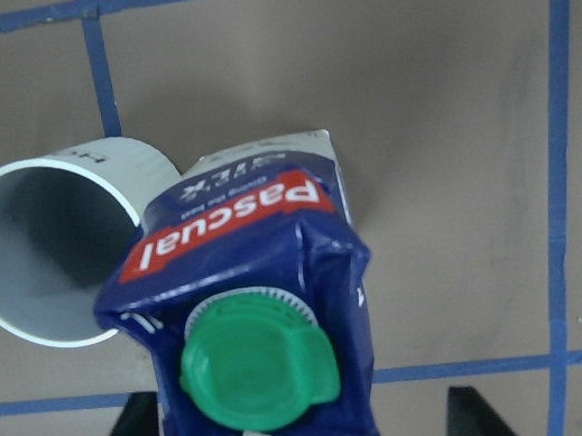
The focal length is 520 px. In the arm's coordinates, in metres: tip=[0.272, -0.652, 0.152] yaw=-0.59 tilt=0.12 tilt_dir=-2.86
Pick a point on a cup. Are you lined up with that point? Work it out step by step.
Cup: pixel (46, 226)
Going straight down, the gripper lands at: (301, 260)
Error right in the picture: about -0.136 m
Error up in the picture: about 0.029 m
Picture right, in the arm's axes = (cos(yaw), sin(yaw)) = (cos(-0.59), sin(-0.59)) = (0.831, -0.556)
Picture up, in the arm's axes = (-sin(yaw), cos(yaw)) = (0.556, 0.831)
Move = error right * picture right + error up * picture up = -0.136 * (0.831, -0.556) + 0.029 * (0.556, 0.831) = (-0.097, 0.100) m
Goal = tip + move = (0.272, -0.652) + (-0.097, 0.100) = (0.175, -0.552) m
Distance to move = sqrt((-0.097)^2 + 0.100^2) = 0.139 m
Lined up (within 0.02 m)? 0.139 >= 0.02, so no
